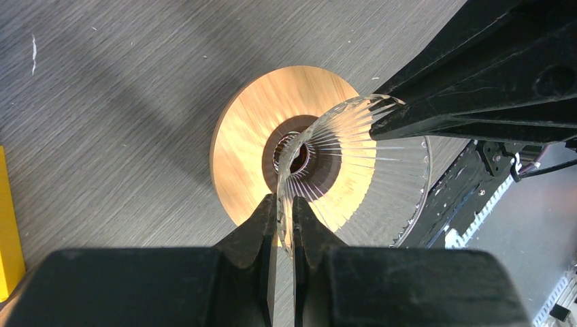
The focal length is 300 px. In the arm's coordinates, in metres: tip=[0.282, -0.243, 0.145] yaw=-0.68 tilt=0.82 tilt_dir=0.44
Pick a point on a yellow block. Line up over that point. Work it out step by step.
Yellow block: at (15, 260)
Going straight down, the gripper lands at: (260, 186)
Offset right in the image ~ -0.151 m
Offset up in the image ~ -0.057 m
Image right, in the arm's axes = (cos(yaw), sin(yaw)) = (cos(-0.68), sin(-0.68)) = (0.778, -0.629)
Image up, in the arm's axes = (-sin(yaw), cos(yaw)) = (0.629, 0.778)
Move = offset right * image right + offset up * image up = -0.151 * (0.778, -0.629) + (-0.057) * (0.629, 0.778) = (-0.153, 0.051) m
New position = tip + move = (0.282, -0.243) + (-0.153, 0.051) = (0.129, -0.192) m
Length of the move = sqrt((-0.153)**2 + 0.051**2) = 0.161 m
Lined up before the move (within 0.02 m)? 0.161 >= 0.02, so no
